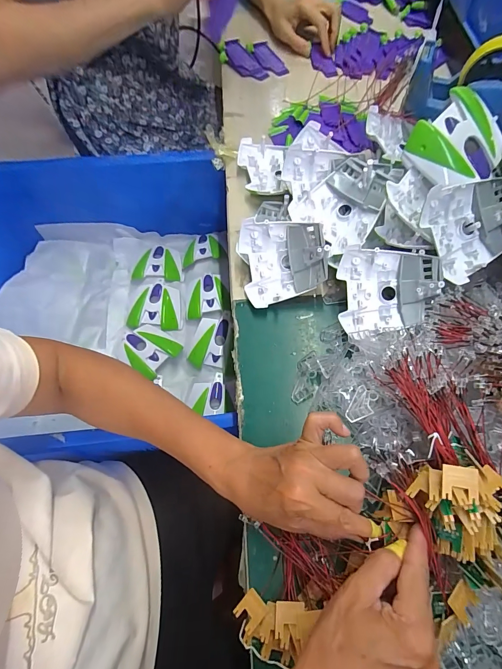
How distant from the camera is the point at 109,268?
72.9 centimetres

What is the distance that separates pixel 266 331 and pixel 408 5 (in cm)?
72.0

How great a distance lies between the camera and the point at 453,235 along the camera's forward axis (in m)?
0.361

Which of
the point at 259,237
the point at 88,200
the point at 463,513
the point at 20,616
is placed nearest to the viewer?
the point at 463,513

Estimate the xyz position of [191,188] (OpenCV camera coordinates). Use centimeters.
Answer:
(-10.1, -26.5, 69.1)

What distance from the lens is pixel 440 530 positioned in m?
0.225

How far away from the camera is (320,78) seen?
0.629 m

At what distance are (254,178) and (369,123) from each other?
17.3 centimetres

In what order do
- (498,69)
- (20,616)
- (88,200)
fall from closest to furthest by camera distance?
(20,616), (498,69), (88,200)

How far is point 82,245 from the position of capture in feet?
2.504

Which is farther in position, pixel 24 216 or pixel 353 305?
pixel 24 216

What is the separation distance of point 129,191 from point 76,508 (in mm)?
566

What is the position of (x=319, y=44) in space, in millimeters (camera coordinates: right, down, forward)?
(136, -519, 678)

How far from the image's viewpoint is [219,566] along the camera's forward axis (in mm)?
490

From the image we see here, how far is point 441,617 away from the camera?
0.212 meters

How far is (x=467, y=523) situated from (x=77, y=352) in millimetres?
387

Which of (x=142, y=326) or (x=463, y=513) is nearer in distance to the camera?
(x=463, y=513)

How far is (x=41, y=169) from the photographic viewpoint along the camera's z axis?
66.4 cm

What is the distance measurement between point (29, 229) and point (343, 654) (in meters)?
0.851

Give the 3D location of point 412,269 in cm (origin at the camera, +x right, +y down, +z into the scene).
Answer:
(18.3, -6.8, 36.0)

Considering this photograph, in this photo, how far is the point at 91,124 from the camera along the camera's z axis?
0.696m

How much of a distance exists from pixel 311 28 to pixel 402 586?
0.847 m

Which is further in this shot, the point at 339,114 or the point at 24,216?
the point at 24,216
